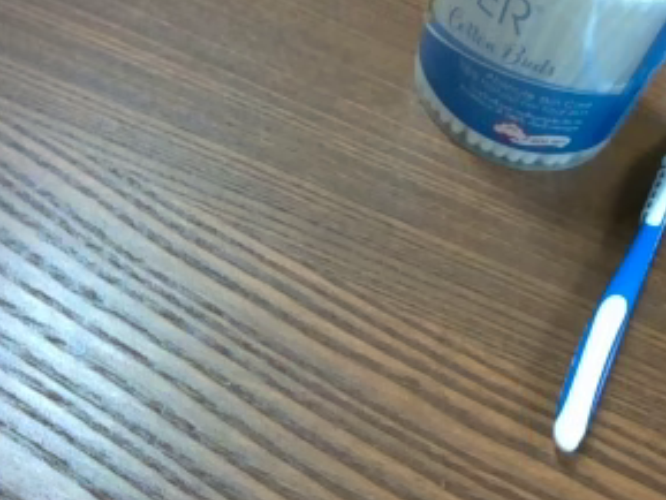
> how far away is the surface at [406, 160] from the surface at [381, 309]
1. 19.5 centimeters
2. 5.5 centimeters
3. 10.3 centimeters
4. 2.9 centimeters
2. 5.5 centimeters
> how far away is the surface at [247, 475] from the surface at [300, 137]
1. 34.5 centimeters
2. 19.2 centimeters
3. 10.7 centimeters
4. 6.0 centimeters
3. 10.7 centimeters
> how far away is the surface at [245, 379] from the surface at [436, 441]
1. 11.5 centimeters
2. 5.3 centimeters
2. 5.3 centimeters
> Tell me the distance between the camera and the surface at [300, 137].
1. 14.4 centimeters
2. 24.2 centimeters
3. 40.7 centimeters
2. 24.2 centimeters
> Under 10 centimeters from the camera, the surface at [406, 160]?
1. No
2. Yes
1. No
